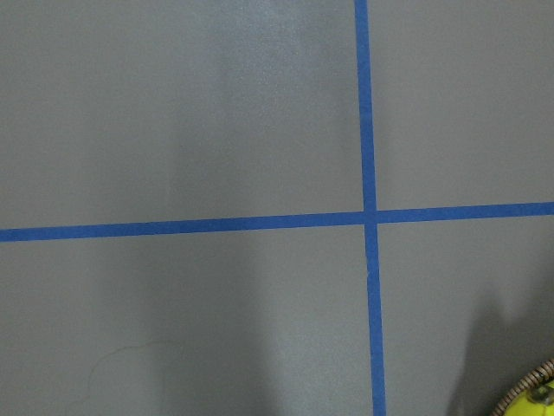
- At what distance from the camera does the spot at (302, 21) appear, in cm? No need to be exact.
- I'd say 32 centimeters.
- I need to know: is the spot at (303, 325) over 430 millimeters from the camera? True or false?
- false
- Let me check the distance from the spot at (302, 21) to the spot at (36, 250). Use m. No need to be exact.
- Roughly 0.28 meters in a straight line.
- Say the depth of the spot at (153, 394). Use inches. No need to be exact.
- It's 12 inches away.
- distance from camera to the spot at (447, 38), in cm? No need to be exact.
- 31 centimeters.
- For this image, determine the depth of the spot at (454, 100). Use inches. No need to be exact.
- I'd estimate 12 inches.
